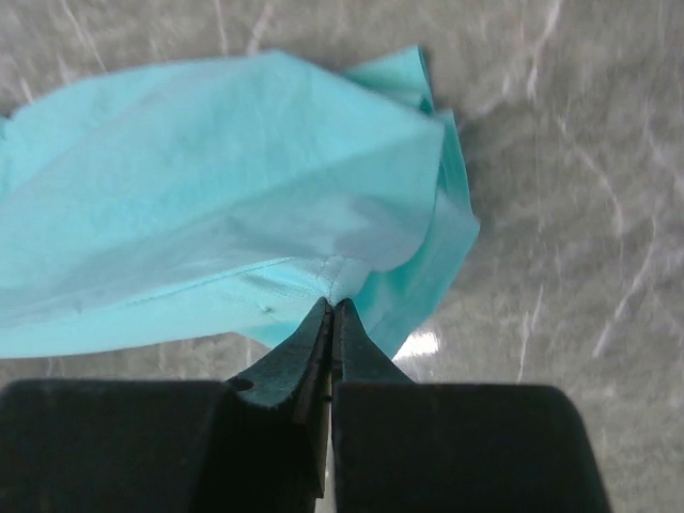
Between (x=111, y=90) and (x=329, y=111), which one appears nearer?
(x=329, y=111)

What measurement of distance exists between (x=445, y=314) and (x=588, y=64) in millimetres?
188

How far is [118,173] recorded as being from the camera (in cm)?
33.6

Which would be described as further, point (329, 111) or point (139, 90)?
point (139, 90)

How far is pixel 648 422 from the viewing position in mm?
272

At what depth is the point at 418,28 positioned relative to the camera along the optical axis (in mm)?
292

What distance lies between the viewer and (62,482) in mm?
29

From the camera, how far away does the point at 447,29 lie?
285 mm

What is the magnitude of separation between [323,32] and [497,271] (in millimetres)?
220

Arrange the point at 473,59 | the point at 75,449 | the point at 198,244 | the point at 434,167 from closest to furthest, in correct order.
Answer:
the point at 75,449 < the point at 434,167 < the point at 473,59 < the point at 198,244

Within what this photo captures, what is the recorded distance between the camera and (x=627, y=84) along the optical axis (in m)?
0.252

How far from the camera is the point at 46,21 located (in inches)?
16.53

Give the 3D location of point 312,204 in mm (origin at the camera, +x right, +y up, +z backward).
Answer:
(-25, 33, -280)

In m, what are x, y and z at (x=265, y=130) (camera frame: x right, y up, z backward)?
(-0.060, 0.087, -0.297)

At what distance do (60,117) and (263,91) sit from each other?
0.698ft

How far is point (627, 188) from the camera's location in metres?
0.259

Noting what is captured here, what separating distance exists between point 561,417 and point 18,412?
0.042m
